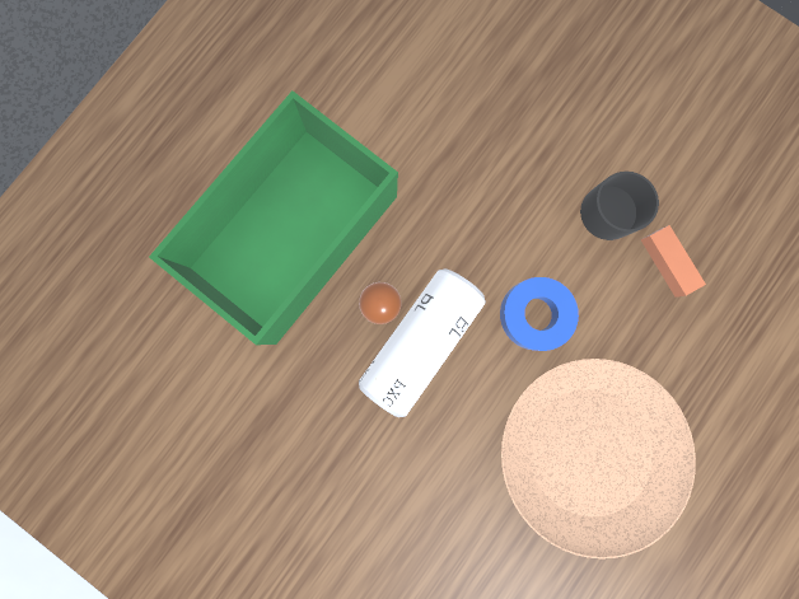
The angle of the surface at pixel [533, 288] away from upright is 90°.
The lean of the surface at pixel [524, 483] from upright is 63°.
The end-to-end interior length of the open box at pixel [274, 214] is 7 inches.
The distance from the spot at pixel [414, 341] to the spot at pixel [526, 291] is 5 inches.
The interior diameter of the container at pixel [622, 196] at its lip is 2 inches.
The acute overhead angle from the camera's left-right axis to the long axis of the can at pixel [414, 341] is 54°.
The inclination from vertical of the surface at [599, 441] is 90°.
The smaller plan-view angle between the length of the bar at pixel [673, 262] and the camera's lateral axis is 61°.
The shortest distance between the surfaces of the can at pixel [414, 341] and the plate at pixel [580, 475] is 3 inches.
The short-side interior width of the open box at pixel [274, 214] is 4 inches.
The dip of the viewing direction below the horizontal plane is 85°.
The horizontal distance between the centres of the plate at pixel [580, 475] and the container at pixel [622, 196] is 9 inches.
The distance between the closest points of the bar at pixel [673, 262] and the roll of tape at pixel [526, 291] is 4 inches.
